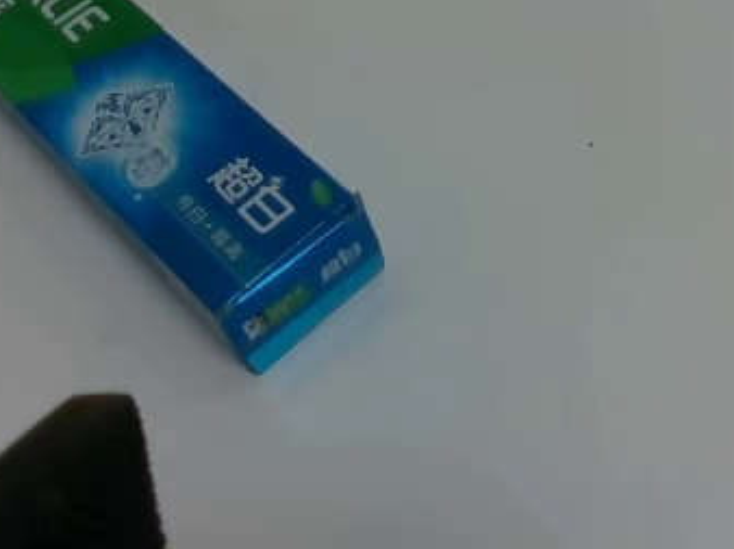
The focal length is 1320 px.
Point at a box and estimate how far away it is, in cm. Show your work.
Location: (231, 207)
Endpoints: (66, 167), (187, 55)
Size in the image = sqrt((187 - 66)^2 + (167 - 55)^2) = 165 px
Actual size: about 5.5 cm
Depth = focal length * actual size / size in the image = 1320 * 5.5 / 165 = 44.0 cm
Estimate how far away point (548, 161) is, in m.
0.466
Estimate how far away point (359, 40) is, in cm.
51.2
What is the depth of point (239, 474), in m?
0.410
